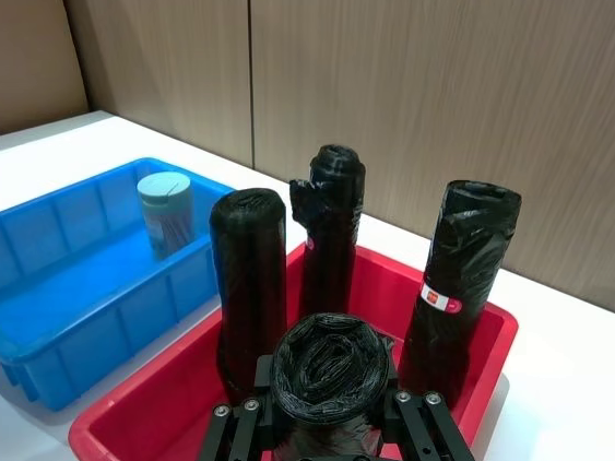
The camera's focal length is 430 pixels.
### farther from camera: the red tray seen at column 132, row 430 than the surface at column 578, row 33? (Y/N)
N

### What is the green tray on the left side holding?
That tray is blue, not green; it holds a small container with a pale lid.

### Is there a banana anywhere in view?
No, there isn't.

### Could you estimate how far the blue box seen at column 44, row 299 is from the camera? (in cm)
38.9 centimeters

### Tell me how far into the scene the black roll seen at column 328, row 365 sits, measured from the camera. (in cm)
13.8 centimeters

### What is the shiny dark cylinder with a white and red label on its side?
A roll of black plastic bags

